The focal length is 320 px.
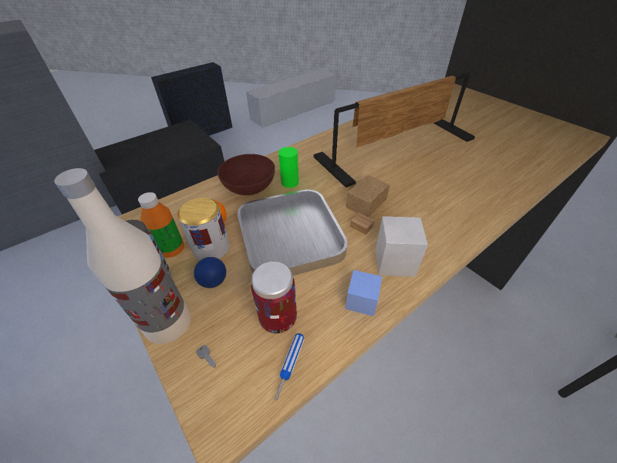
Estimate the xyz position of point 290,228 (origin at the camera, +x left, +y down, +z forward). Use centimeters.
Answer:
(3.9, -0.6, 68.8)

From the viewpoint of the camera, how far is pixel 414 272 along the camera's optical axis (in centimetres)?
58.8

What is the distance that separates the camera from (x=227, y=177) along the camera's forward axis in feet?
2.59

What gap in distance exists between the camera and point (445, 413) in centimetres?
115.4

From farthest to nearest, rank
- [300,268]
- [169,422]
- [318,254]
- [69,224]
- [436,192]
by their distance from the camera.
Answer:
[69,224], [169,422], [436,192], [318,254], [300,268]

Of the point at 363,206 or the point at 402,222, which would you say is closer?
the point at 402,222

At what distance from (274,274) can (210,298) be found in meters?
0.18

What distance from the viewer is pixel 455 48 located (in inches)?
46.63

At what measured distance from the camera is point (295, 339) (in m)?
0.50

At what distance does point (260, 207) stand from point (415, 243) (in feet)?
1.19

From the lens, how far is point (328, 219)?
70.4 centimetres

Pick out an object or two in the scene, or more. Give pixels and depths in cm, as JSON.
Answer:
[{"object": "bottle", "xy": [160, 224], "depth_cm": 58.0}, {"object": "bowl", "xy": [247, 174], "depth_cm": 82.0}, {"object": "key", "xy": [205, 355], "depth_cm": 49.5}, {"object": "block", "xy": [363, 292], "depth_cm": 51.8}]

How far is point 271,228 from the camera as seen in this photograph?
0.69 metres

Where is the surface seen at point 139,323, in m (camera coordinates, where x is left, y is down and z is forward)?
(0.249, 0.135, 0.466)

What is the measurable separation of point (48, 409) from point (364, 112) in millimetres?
1505

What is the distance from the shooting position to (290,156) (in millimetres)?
733

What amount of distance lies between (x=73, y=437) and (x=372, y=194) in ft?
4.33

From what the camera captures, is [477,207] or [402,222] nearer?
[402,222]
